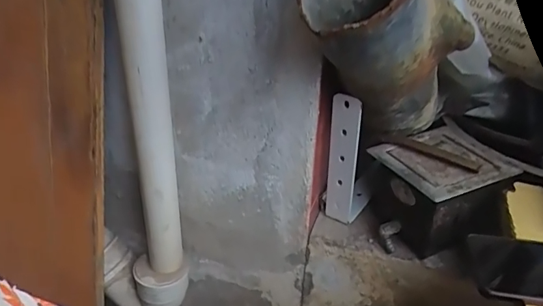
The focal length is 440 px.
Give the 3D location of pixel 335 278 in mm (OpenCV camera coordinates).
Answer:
(92, 179, 628)

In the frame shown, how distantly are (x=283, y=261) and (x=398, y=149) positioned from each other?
229mm

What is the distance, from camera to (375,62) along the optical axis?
1.262ft

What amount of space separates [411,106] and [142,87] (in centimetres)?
33.0

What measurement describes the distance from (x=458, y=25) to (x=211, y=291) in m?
0.55

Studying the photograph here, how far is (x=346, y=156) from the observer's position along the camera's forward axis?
1.851ft

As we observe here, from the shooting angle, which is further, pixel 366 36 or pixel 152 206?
pixel 152 206

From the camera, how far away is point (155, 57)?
0.46 metres

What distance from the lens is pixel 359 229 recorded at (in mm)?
620

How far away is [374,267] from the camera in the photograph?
0.60 m

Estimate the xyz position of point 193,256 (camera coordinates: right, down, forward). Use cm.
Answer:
(-12.5, 16.6, 70.2)

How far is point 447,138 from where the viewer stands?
1.996 feet

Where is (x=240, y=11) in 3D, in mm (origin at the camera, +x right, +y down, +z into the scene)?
(-33, -151, 470)

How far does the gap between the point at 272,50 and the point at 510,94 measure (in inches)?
14.76

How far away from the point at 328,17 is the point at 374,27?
0.219ft

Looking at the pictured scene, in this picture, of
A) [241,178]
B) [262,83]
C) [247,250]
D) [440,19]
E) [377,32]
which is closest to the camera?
[377,32]

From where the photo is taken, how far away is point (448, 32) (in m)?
0.43

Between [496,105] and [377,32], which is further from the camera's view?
[496,105]

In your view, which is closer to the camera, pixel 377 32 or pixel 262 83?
pixel 377 32

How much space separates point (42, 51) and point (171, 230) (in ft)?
0.94

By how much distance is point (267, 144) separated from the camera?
0.55 m

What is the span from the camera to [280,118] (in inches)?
20.77

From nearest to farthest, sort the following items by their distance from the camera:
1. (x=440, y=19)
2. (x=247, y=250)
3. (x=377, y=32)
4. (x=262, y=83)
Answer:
1. (x=377, y=32)
2. (x=440, y=19)
3. (x=262, y=83)
4. (x=247, y=250)
